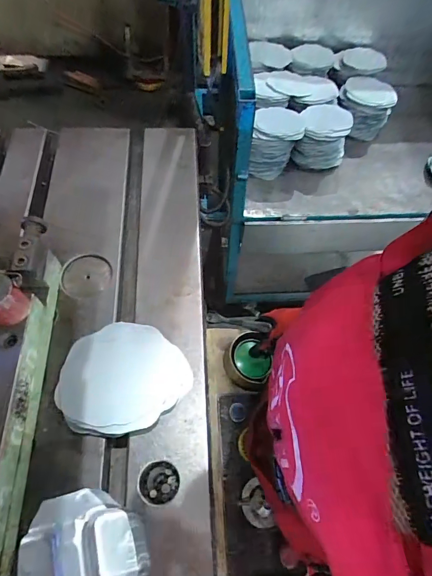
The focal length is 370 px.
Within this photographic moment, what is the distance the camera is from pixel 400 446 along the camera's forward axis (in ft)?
0.762

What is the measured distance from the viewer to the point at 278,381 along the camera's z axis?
1.142ft

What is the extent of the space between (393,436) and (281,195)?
3.214 feet

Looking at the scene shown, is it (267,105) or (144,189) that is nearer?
(144,189)

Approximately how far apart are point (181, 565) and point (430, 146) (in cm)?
129.4

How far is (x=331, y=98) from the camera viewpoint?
111.0 centimetres

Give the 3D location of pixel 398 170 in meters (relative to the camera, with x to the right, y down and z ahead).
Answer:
(0.573, -0.370, 1.171)

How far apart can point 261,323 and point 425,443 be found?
0.436 m

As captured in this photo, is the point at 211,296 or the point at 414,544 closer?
the point at 414,544

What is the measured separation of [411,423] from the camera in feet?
0.757

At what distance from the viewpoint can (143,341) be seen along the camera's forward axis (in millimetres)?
563

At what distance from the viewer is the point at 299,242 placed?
1.155 m

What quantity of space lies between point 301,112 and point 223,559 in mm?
1091

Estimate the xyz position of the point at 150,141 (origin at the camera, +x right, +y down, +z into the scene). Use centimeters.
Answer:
(-13.3, -29.8, 76.0)

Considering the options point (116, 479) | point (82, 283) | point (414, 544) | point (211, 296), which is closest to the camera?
point (414, 544)

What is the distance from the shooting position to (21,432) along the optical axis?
0.472 metres

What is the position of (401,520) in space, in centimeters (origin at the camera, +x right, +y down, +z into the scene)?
(10.8, 13.5, 21.7)

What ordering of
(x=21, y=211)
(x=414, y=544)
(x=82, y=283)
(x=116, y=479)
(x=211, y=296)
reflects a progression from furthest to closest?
(x=211, y=296) > (x=21, y=211) > (x=82, y=283) > (x=116, y=479) > (x=414, y=544)

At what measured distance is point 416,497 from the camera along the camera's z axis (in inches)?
8.51

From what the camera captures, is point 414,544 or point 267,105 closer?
point 414,544

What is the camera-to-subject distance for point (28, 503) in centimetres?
48.9

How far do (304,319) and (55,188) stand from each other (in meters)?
0.595

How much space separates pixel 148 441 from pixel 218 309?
1.275m
